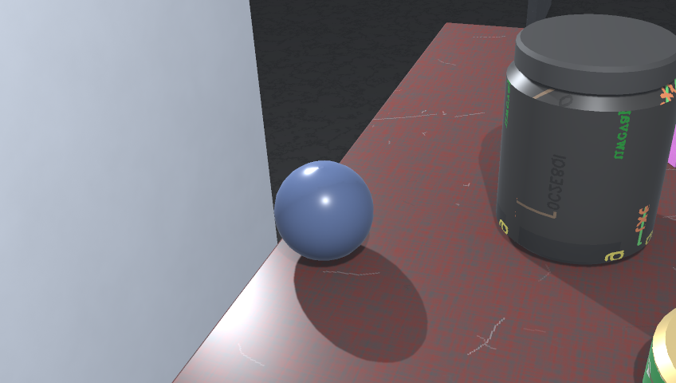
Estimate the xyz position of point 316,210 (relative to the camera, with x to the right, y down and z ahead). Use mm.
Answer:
(-11, 10, 371)

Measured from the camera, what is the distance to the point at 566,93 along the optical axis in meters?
0.345

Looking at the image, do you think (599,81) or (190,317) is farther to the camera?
(190,317)

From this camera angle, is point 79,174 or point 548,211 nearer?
point 548,211

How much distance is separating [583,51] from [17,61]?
1.275ft

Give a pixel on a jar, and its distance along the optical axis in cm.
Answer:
(586, 136), 34.5 cm

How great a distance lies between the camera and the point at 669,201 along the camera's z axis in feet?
1.438

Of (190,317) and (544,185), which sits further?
(190,317)

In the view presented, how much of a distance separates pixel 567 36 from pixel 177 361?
581 mm

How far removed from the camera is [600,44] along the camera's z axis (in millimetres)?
356

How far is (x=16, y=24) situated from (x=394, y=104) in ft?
0.934

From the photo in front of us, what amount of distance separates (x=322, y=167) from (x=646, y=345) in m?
0.180

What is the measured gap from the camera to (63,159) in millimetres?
578

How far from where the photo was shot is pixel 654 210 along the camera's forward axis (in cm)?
38.2

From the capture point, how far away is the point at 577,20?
387 millimetres

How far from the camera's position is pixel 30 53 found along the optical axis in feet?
1.736

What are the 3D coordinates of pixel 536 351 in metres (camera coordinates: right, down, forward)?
(0.093, 0.075, 0.337)

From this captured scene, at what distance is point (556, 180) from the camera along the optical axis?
36.4cm
